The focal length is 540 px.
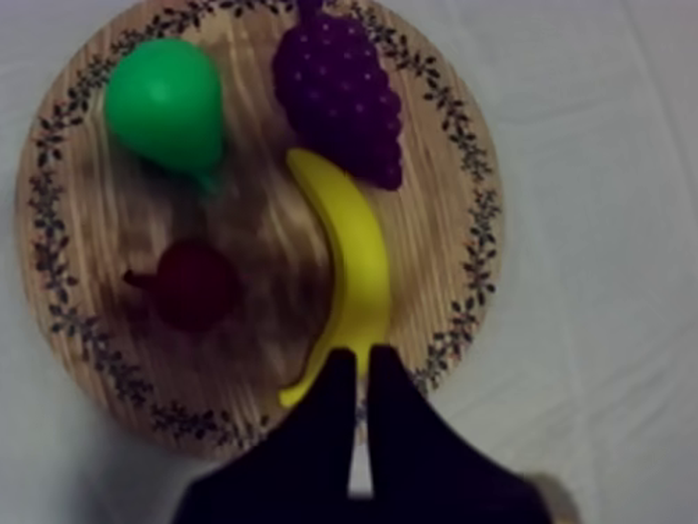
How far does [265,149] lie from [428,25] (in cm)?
14.6

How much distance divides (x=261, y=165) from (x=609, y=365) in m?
0.302

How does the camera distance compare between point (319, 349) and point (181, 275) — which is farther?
point (319, 349)

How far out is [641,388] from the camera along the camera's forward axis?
1.311 ft

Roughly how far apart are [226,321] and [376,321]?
8.7 cm

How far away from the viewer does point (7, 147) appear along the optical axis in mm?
270

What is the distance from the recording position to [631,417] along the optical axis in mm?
396

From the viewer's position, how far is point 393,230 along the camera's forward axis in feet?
1.095

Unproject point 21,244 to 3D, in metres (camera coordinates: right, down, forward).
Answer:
(-0.187, -0.010, 0.268)

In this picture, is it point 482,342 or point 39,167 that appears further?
point 482,342

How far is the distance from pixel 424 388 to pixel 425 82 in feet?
0.641

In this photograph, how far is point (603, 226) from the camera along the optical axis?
1.273 ft

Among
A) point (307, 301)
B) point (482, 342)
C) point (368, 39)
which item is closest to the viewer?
point (368, 39)

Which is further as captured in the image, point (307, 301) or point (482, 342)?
point (482, 342)

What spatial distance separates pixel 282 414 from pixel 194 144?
160 mm

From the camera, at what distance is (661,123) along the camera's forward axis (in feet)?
1.355

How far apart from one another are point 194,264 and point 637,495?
0.414 m

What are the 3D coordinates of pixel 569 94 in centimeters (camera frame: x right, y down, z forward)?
(17.0, -13.1, 38.2)

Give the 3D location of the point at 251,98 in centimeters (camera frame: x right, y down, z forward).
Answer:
(-6.0, -9.9, 31.5)

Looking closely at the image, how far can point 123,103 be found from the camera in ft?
0.814

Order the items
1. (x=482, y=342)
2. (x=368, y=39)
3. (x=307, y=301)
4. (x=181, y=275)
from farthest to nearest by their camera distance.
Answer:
(x=482, y=342) → (x=307, y=301) → (x=368, y=39) → (x=181, y=275)

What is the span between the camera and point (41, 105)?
273 millimetres

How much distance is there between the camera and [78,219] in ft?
0.921
